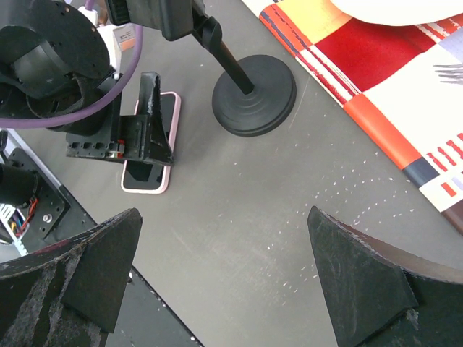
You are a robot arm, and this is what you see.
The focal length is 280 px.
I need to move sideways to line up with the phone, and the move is 12.2 centimeters to the left.
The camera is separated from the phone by 40.1 centimeters.
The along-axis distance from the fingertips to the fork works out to 19.1 centimeters.
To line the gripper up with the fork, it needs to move 22.8 centimeters to the right.
